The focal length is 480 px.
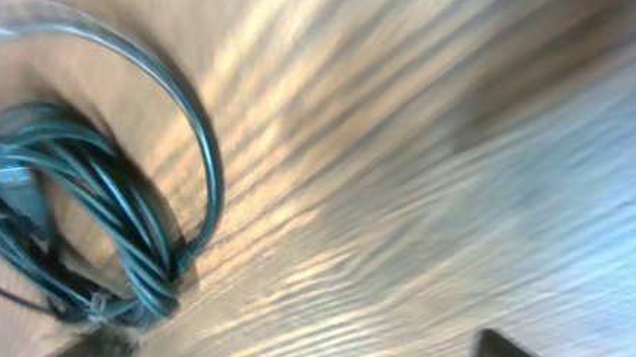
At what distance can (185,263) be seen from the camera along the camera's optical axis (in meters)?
0.198

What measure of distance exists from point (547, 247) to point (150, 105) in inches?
5.08

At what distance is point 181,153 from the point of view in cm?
16.7

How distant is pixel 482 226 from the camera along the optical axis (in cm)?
13.2

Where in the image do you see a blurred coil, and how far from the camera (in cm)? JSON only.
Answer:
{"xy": [77, 238], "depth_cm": 23.2}

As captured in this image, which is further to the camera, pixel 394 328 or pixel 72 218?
pixel 72 218

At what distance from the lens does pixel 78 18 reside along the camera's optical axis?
15.2cm

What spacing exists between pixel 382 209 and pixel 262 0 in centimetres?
6.8

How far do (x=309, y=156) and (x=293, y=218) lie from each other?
27 mm

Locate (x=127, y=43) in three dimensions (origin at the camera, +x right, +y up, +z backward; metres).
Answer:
(-0.061, 0.043, -0.149)

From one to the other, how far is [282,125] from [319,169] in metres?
0.017

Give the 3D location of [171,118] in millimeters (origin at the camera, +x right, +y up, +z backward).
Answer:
(-49, 20, -159)

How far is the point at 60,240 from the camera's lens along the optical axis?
240mm

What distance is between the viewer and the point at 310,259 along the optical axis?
0.554 ft

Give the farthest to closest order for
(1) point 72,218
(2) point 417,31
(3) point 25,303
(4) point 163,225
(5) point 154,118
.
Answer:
(3) point 25,303 → (1) point 72,218 → (4) point 163,225 → (5) point 154,118 → (2) point 417,31

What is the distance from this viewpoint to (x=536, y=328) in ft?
0.471

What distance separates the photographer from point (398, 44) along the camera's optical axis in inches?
4.49
